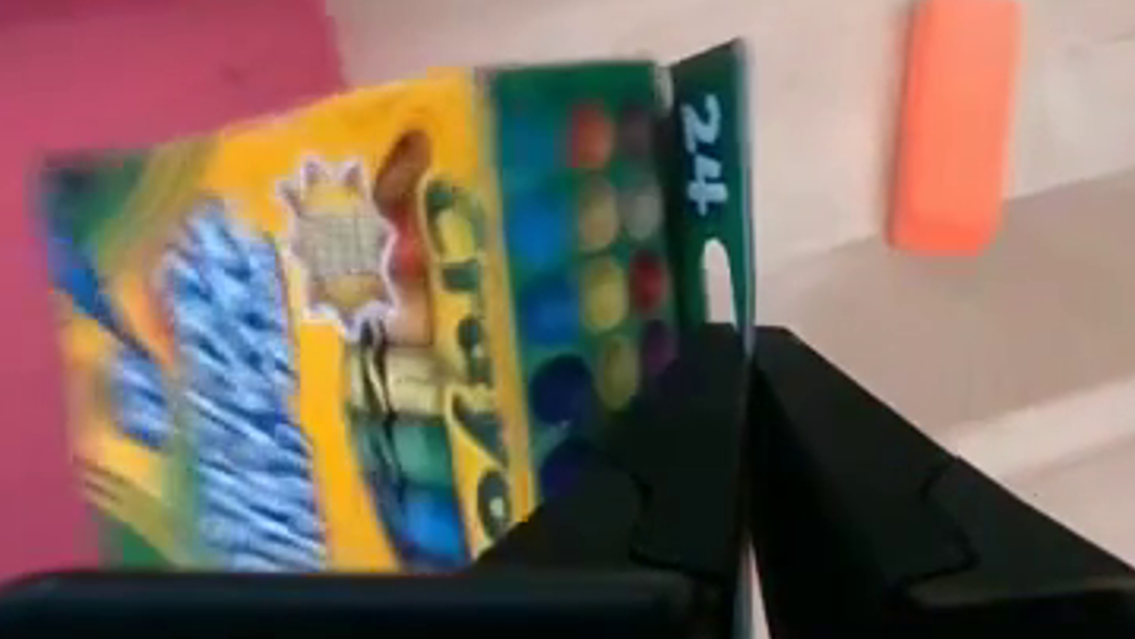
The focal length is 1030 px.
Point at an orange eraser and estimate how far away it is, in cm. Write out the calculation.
Pixel: (950, 121)
Edge pixels: (899, 114), (1006, 126)
Apparent size = sqrt((1006 - 899)**2 + (126 - 114)**2) = 108 px
Physical size ~ 2.4 cm
Distance = focal length * physical size / apparent size = 1030 * 2.4 / 108 = 22.9 cm
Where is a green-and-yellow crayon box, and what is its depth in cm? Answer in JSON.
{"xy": [365, 289], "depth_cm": 11.5}
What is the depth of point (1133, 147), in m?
0.24
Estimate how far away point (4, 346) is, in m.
0.20
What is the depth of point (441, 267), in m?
0.11
